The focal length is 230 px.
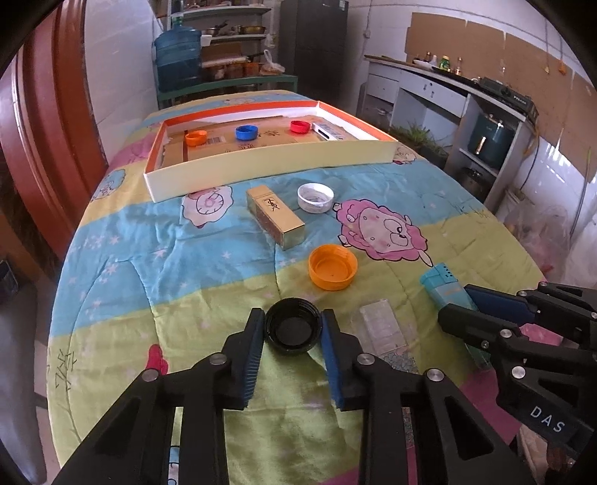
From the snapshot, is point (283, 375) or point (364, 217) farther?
point (364, 217)

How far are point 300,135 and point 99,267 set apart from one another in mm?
303

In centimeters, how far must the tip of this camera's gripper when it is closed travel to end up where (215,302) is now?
4.8

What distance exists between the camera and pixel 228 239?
16.5 centimetres

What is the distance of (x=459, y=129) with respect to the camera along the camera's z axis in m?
0.876

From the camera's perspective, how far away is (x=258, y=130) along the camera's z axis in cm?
31.2

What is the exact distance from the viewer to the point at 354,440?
84 millimetres

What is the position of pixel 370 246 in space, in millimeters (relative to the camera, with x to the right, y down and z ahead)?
(58, -7, 169)

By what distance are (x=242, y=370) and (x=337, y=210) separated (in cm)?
15.3

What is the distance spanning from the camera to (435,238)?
0.181 metres

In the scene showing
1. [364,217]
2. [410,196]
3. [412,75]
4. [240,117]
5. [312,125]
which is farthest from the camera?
[412,75]

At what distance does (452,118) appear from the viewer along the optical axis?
1.059 meters

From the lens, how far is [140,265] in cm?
14.3

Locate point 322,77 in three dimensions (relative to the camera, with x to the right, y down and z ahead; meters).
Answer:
(0.291, -1.861, 1.855)

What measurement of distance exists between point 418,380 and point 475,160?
1415mm

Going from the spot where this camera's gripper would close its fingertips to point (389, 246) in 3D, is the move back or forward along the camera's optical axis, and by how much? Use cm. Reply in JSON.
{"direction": "forward", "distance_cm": 3.9}

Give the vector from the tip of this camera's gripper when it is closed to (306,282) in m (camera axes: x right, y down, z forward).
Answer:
(0.008, -0.018, 0.014)

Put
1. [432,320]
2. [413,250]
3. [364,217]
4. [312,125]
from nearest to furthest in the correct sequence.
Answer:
[432,320] < [413,250] < [364,217] < [312,125]

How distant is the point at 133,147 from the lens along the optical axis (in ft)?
1.014

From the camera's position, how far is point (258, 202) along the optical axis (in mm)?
171

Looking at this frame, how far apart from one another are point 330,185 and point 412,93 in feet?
4.618

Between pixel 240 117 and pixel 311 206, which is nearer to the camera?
pixel 311 206

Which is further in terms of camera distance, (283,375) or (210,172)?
(210,172)

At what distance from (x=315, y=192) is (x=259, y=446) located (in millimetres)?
191

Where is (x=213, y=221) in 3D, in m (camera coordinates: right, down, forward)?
(-0.065, -0.028, 0.176)

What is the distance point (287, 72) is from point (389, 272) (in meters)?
2.467

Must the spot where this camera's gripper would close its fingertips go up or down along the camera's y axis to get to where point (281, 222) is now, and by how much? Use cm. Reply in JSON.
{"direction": "up", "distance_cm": 5.8}
